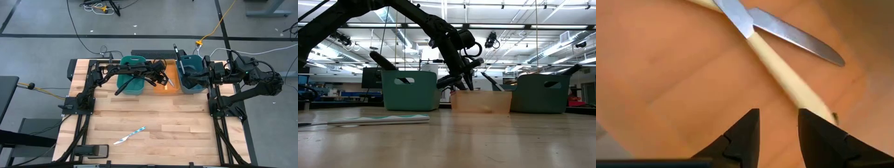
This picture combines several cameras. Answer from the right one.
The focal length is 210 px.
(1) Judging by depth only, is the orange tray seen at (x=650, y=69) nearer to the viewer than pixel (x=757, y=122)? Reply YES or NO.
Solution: NO
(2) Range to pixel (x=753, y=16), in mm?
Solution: about 168mm
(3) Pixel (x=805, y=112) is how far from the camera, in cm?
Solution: about 9.5cm
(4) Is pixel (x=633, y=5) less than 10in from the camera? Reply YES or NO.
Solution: YES
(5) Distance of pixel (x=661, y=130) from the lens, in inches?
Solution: about 6.0in
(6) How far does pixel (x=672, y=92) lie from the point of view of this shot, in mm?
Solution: about 155mm
